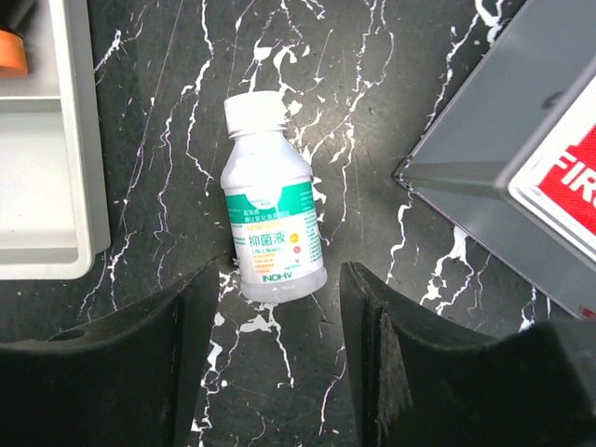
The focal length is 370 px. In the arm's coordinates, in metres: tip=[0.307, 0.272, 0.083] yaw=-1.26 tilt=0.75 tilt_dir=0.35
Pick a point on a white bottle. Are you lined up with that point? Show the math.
White bottle: pixel (265, 177)
Where the gripper would land if lowered straight down: (282, 255)
Error right in the picture ≈ -0.007 m
Error up in the picture ≈ 0.036 m
Picture right, in the arm's axes = (cos(yaw), sin(yaw)) = (cos(-1.26), sin(-1.26)) = (0.306, -0.952)
Picture up, in the arm's axes = (-sin(yaw), cos(yaw)) = (0.952, 0.306)
Move = error right * picture right + error up * picture up = -0.007 * (0.306, -0.952) + 0.036 * (0.952, 0.306) = (0.032, 0.018) m
Target = tip + move = (0.307, 0.272) + (0.032, 0.018) = (0.339, 0.290) m
Length of the move = sqrt(0.032^2 + 0.018^2) = 0.037 m
Lined up (within 0.02 m)? 0.037 >= 0.02, so no
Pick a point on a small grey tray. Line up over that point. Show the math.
Small grey tray: pixel (54, 230)
Where the gripper would land if lowered straight down: (282, 255)
Error right in the picture ≈ -0.136 m
Error up in the picture ≈ 0.005 m
Picture right, in the arm's axes = (cos(yaw), sin(yaw)) = (cos(-1.26), sin(-1.26)) = (0.306, -0.952)
Picture up, in the arm's axes = (-sin(yaw), cos(yaw)) = (0.952, 0.306)
Move = error right * picture right + error up * picture up = -0.136 * (0.306, -0.952) + 0.005 * (0.952, 0.306) = (-0.037, 0.131) m
Target = tip + move = (0.307, 0.272) + (-0.037, 0.131) = (0.270, 0.403) m
Length of the move = sqrt((-0.037)^2 + 0.131^2) = 0.136 m
Lined up before the move (within 0.02 m)? 0.136 >= 0.02, so no
